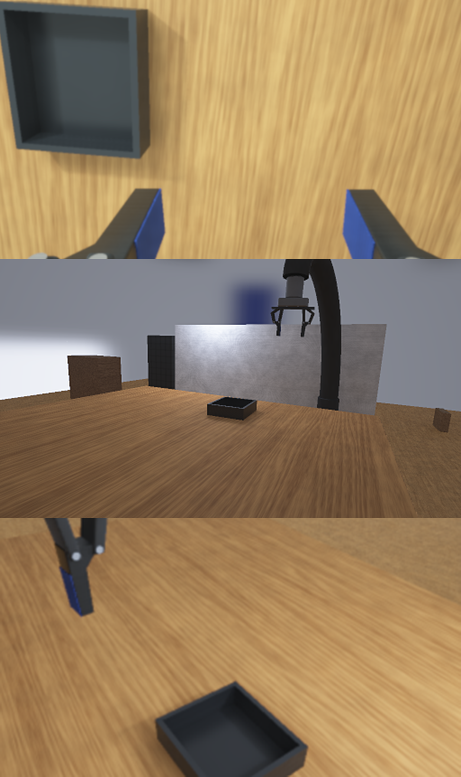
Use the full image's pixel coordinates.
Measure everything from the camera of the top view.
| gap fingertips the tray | 325 mm. |
